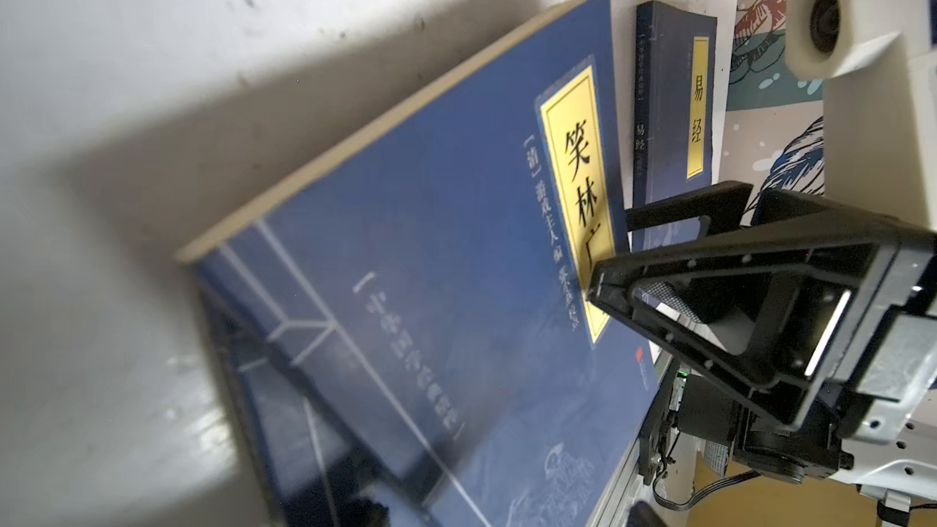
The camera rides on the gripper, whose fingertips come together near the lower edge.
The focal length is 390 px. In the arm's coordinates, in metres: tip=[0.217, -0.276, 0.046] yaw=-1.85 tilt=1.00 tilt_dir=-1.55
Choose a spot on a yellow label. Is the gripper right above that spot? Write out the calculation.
Yellow label: pixel (570, 110)
Spot straight below the gripper: (446, 493)
Gap right in the image ≈ 0.046 m
Gap up in the image ≈ 0.097 m
Image right, in the arm's axes = (cos(yaw), sin(yaw)) = (cos(-1.85), sin(-1.85)) = (-0.276, -0.961)
Image up, in the arm's axes = (-sin(yaw), cos(yaw)) = (0.961, -0.276)
Move = gap right · image right + gap up · image up = 0.046 · (-0.276, -0.961) + 0.097 · (0.961, -0.276) = (0.081, -0.071) m
Goal = tip + move = (0.217, -0.276) + (0.081, -0.071) = (0.298, -0.347) m
Distance to move = √(0.081² + (-0.071)²) = 0.108 m
Lined up (within 0.02 m)? 0.108 ≥ 0.02, so no
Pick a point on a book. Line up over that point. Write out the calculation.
Book: pixel (676, 36)
Spot straight below the gripper: (446, 493)
Gap right in the image ≈ 0.213 m
Gap up in the image ≈ 0.169 m
Image right, in the arm's axes = (cos(yaw), sin(yaw)) = (cos(-1.85), sin(-1.85)) = (-0.276, -0.961)
Image up, in the arm's axes = (-sin(yaw), cos(yaw)) = (0.961, -0.276)
Move = gap right · image right + gap up · image up = 0.213 · (-0.276, -0.961) + 0.169 · (0.961, -0.276) = (0.104, -0.251) m
Goal = tip + move = (0.217, -0.276) + (0.104, -0.251) = (0.321, -0.527) m
Distance to move = √(0.104² + (-0.251)²) = 0.272 m
Already lined up (within 0.02 m)? 0.272 ≥ 0.02, so no
